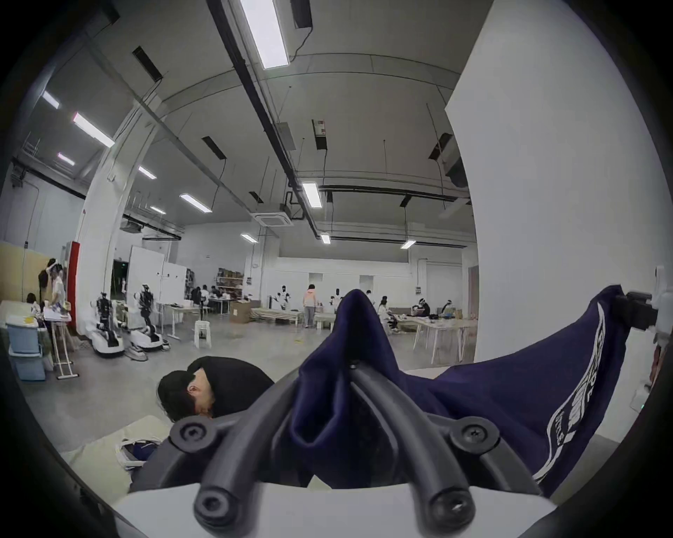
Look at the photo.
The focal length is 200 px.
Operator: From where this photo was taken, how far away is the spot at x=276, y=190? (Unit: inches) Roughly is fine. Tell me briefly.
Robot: Seen from the camera, the spot at x=276, y=190 lies at a depth of 290 inches.
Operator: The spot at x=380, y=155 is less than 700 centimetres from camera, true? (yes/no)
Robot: yes
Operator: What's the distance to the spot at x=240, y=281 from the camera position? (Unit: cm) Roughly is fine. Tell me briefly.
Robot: The camera is separated from the spot at x=240, y=281 by 839 centimetres.
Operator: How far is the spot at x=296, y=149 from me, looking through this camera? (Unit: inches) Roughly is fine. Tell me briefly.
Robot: Along the camera's viewing axis, the spot at x=296, y=149 is 200 inches out.
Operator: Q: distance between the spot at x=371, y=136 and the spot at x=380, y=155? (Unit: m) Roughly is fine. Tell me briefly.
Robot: The Euclidean distance from the spot at x=371, y=136 to the spot at x=380, y=155 measures 0.88 metres.
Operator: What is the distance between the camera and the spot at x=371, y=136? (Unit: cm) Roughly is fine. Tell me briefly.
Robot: The distance between the lens and the spot at x=371, y=136 is 448 centimetres.
